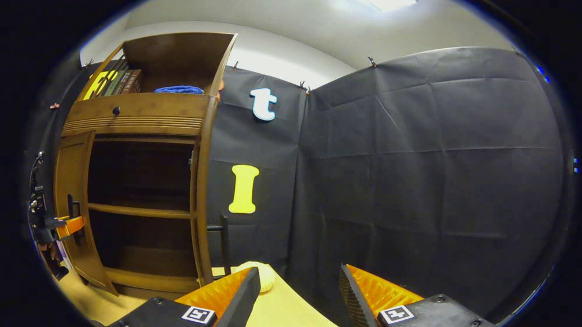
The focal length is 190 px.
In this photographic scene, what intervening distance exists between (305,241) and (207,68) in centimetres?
133.2

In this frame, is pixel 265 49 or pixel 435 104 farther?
pixel 265 49

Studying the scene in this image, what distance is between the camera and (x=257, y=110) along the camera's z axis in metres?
1.214

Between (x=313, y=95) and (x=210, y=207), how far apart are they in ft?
3.818

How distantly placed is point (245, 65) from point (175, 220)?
1.345 metres

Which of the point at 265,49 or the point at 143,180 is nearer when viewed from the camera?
the point at 143,180

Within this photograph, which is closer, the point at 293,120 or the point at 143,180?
the point at 143,180

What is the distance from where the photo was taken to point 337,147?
1.036m

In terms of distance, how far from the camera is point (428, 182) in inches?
22.68

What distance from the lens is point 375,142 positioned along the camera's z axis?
0.828 meters

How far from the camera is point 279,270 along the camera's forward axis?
1.195m

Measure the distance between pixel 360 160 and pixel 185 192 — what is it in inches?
33.78

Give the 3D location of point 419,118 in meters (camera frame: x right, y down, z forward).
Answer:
(0.545, -0.238, 0.646)

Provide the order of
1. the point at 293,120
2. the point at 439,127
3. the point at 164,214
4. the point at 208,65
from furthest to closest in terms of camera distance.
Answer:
the point at 293,120 > the point at 208,65 > the point at 439,127 > the point at 164,214

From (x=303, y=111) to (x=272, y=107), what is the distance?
262mm

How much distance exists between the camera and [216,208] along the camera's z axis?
1.059 m

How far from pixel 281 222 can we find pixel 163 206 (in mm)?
876

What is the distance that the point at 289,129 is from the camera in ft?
4.381

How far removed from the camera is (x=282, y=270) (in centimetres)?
120.9

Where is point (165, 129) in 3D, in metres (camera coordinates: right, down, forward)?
(-0.338, -0.114, 0.418)

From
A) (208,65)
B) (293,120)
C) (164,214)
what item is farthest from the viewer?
(293,120)

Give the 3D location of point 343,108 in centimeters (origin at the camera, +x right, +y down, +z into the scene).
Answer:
(31.1, -38.7, 105.6)

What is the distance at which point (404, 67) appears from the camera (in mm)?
720
